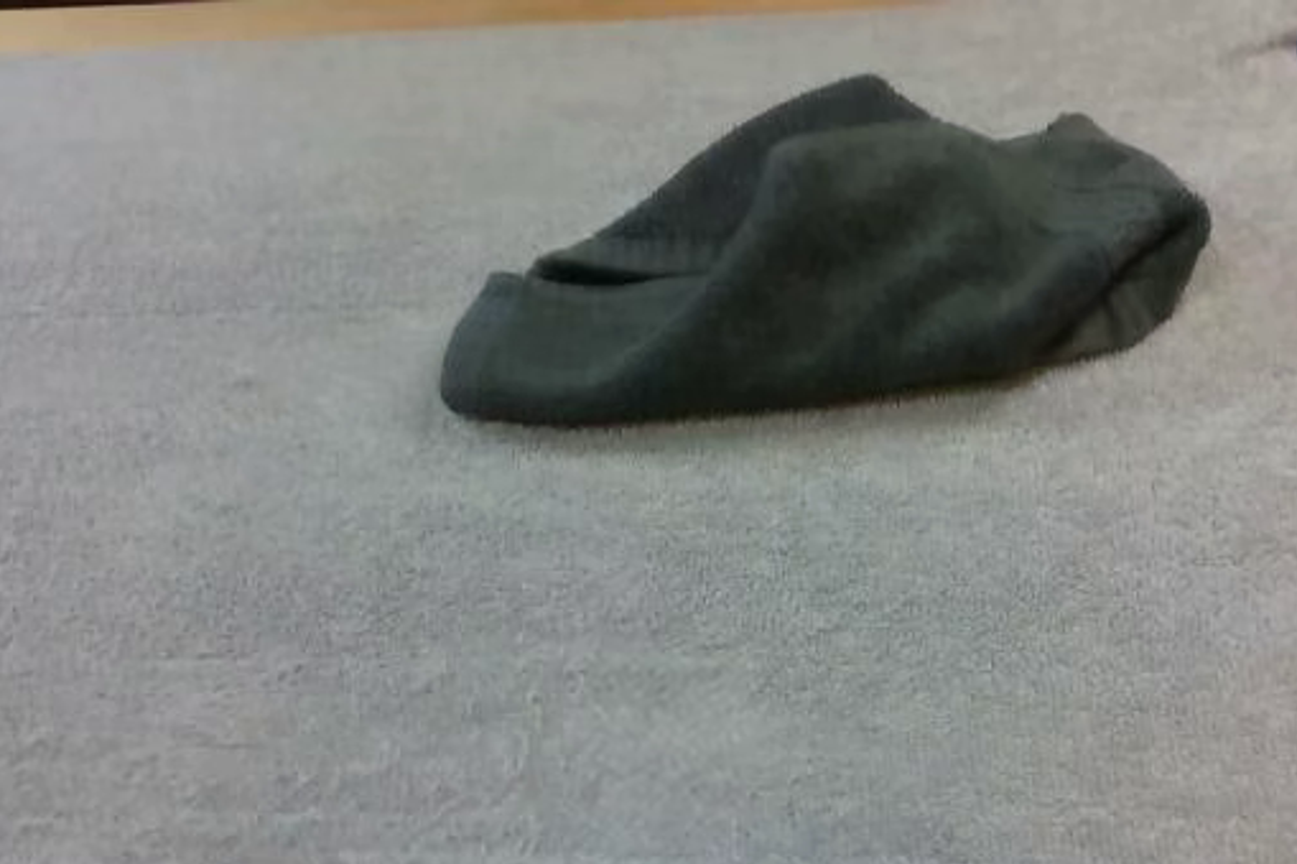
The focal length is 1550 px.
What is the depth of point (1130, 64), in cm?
59.8
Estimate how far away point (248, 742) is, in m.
0.424
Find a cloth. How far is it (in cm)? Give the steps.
Pixel: (857, 248)
Edges: (483, 293), (1186, 189)
Size in pixels = √((1186 − 483)² + (293 − 189)²) = 711 px
Real size ≈ 23.1 cm
Depth = focal length × real size / size in pixels = 1550 × 23.1 / 711 = 50.4 cm
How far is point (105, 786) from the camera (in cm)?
41.9
